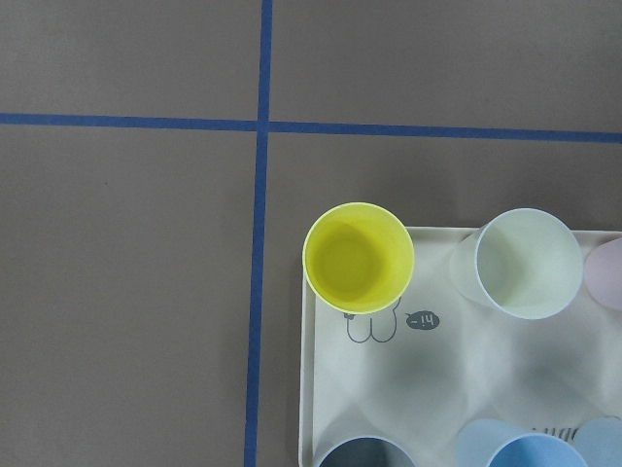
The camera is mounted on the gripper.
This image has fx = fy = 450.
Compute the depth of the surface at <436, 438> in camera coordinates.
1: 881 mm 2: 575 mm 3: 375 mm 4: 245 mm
3
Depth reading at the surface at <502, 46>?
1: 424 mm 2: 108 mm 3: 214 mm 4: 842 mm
1
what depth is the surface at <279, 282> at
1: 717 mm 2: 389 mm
2
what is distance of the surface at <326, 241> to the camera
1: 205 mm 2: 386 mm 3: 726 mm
2
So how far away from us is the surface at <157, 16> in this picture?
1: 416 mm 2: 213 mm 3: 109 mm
1
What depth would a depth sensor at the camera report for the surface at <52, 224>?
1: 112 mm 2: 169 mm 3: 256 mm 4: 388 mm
4
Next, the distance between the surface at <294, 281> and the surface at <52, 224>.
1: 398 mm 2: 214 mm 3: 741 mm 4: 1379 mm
2
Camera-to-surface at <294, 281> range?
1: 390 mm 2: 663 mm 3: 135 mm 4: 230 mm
1
